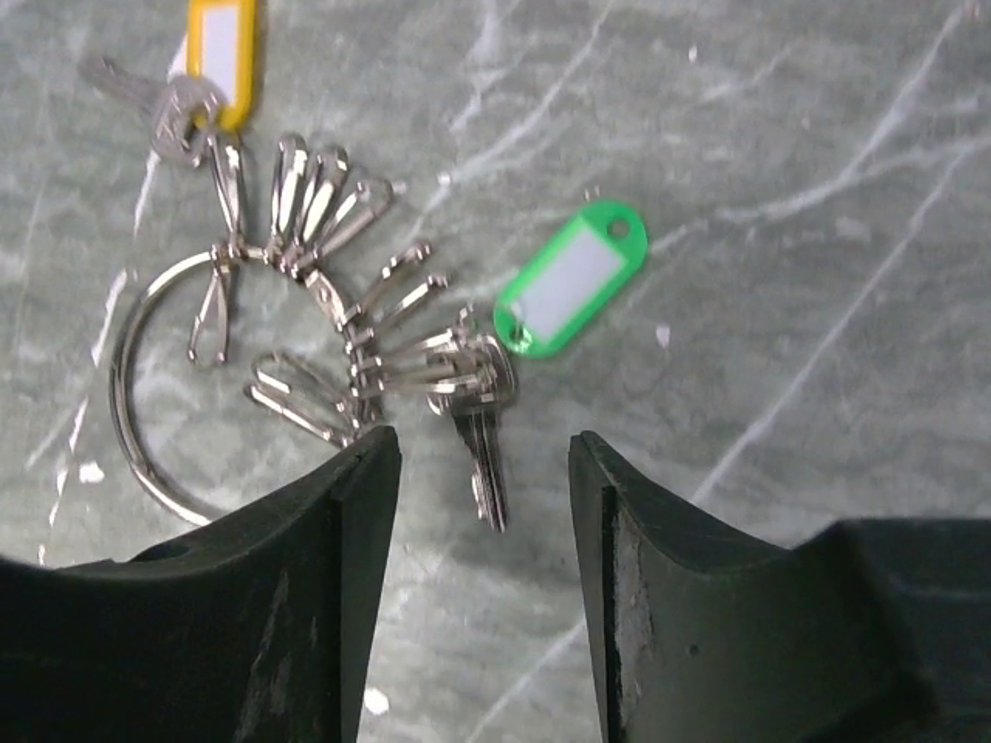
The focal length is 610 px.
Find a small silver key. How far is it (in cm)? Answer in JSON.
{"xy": [485, 457], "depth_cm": 16.7}
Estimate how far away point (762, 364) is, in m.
0.158
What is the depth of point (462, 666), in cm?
16.9
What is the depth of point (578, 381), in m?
0.165
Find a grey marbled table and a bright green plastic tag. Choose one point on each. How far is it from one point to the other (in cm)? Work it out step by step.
Grey marbled table: pixel (805, 186), depth ≈ 15.6 cm
Bright green plastic tag: pixel (573, 282), depth ≈ 16.2 cm
Gap across the image ≈ 6.4 cm
Depth gap = 16.2 - 15.6 = 0.6 cm
Straight-line distance = √(gap across the image² + depth gap²) = √(6.4² + 0.6²) = 6.4 cm
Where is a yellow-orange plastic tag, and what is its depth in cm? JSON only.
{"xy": [222, 47], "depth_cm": 17.8}
